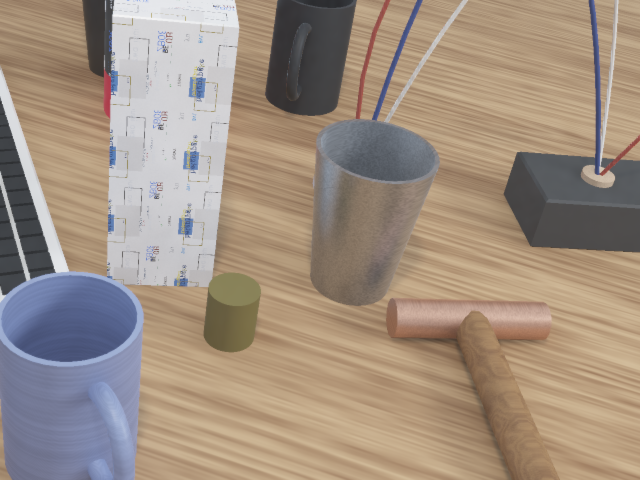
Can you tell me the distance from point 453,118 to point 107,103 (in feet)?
1.110

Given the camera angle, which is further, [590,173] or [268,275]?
[590,173]

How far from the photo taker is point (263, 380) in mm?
554

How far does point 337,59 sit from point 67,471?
49.4cm

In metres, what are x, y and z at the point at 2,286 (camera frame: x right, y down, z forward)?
(-0.200, 0.029, 0.561)

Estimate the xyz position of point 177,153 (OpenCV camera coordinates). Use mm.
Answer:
(-88, -53, 551)

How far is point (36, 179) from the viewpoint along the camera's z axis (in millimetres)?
668

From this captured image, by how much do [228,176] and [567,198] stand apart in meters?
0.274

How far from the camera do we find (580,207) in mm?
704

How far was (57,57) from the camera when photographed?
0.866 metres

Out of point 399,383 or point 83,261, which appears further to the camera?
point 83,261

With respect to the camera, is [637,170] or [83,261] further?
[637,170]

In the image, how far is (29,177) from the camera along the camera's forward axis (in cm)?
66.8

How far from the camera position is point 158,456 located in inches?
19.42

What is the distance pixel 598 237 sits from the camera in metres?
0.724

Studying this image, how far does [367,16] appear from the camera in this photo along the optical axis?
3.548ft

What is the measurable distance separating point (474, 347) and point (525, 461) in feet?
0.312

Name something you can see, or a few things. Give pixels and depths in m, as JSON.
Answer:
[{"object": "cylinder", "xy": [231, 312], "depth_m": 0.550}, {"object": "mug", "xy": [309, 55], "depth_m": 0.812}]
